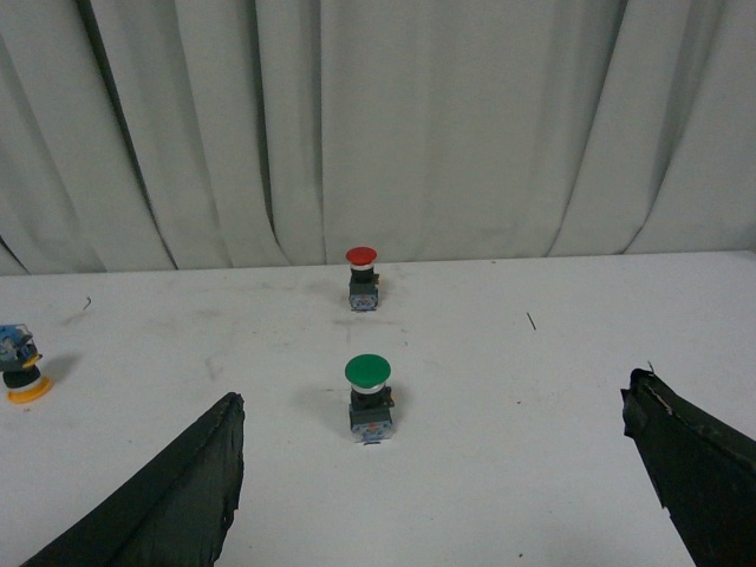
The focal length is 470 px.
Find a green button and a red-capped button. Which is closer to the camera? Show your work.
Green button: pixel (369, 371), depth: about 38.5 cm
Red-capped button: pixel (360, 256), depth: about 56.9 cm
Comparison: 38.5 < 56.9
Closer: green button
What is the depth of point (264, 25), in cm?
51.0
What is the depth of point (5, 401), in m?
0.481
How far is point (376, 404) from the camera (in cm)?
39.5
